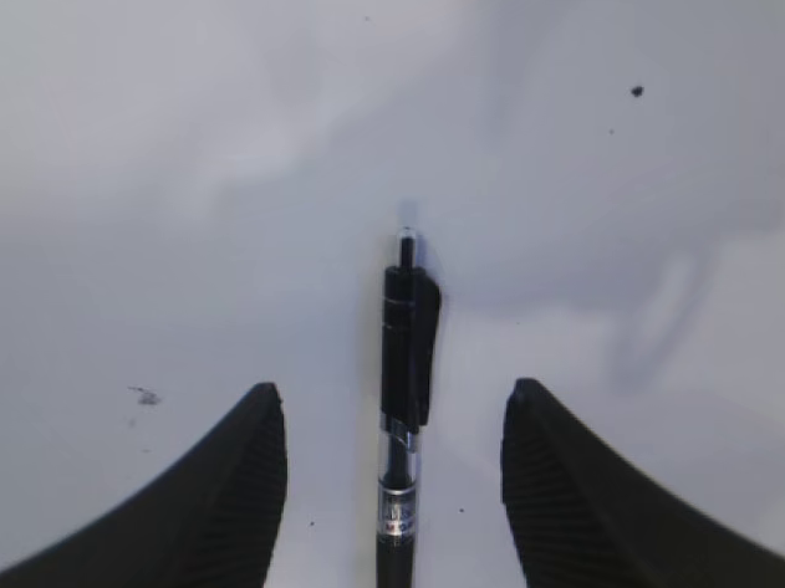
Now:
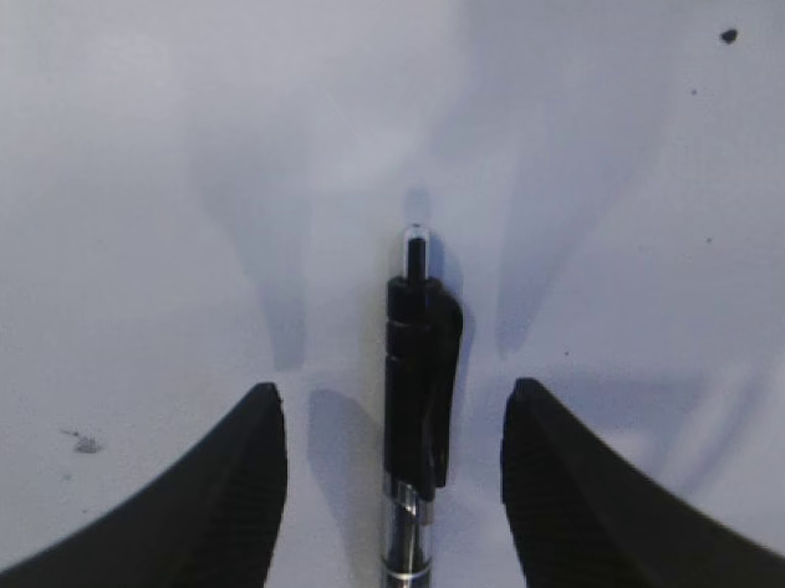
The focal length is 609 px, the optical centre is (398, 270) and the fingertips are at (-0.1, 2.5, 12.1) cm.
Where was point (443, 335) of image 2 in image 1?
[426, 308]
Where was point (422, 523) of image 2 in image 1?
[410, 451]
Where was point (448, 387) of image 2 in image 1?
[429, 347]
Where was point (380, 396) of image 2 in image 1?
[378, 355]
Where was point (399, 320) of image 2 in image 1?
[393, 298]
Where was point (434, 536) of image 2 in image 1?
[420, 460]
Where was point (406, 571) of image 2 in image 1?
[398, 488]
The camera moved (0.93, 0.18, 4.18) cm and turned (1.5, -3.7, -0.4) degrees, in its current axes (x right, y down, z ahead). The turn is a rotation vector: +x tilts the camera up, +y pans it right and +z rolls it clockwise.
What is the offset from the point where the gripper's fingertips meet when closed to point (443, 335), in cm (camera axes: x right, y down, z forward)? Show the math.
In image 1: (426, 308)
Lens distortion: small
With the camera's turn undone = (426, 308) rotated by (-1.5, 3.7, 0.4) degrees = (465, 325)
Parallax in x = 465 - 443 = 22 px
Pixels from centre = 465 - 398 = 67 px
Depth = (focal length * move right - pixels from centre * move ahead) / parallax = (609 * 0.93 - 67 * 4.18) / 22 = (566.37 - 280.06) / 22 = 286.31 / 22 = 13.0 cm
Right of the camera = (x - centre x) * depth / focal length = (443 - 398) * 13.0 / 609 = 1.0 cm
Down from the camera = (y - centre y) * depth / focal length = (335 - 270) * 13.0 / 609 = 1.4 cm
From the fingertips = (right, down, depth) - fingertips = (1.0, 1.4, 13.0) - (-0.1, 2.5, 12.1) = (1.1, -1.1, 0.9) cm
If I closed now, would that point be between the fingertips? maybe
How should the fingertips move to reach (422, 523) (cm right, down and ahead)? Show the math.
In image 1: (410, 451)
Lens distortion: small
With the camera's turn undone = (410, 451) rotated by (-1.5, 3.7, 0.4) degrees = (448, 469)
Parallax in y = 469 - 523 = -54 px
Pixels from centre = 469 - 270 = 199 px
Depth = (focal length * move down - pixels from centre * move ahead) / parallax = (609 * 0.18 - 199 * 4.18) / (-54) = (109.62 - 831.82) / (-54) = -722.2 / (-54) = 13.4 cm
Right of the camera = (x - centre x) * depth / focal length = (422 - 398) * 13.4 / 609 = 0.5 cm
Down from the camera = (y - centre y) * depth / focal length = (523 - 270) * 13.4 / 609 = 5.6 cm
From the fingertips = (right, down, depth) - fingertips = (0.5, 5.6, 13.4) - (-0.1, 2.5, 12.1) = (0.6, 3.1, 1.3) cm
If I closed now, would that point be between the fingertips? no
